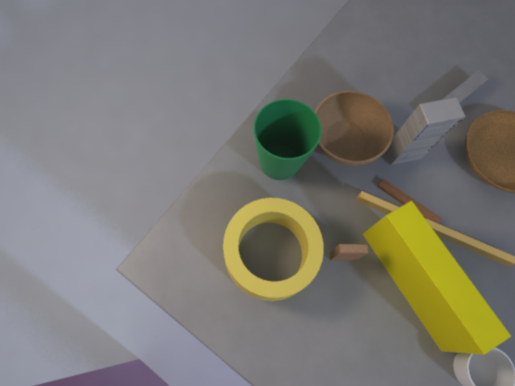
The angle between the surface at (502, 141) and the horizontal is 0 degrees.
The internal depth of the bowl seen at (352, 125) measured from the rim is 3.5 centimeters.
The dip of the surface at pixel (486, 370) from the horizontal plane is 0 degrees.
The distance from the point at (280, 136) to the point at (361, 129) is 11.0 centimeters.
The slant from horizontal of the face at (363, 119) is 43 degrees.
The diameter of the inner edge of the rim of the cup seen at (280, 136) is 7.0 centimeters.
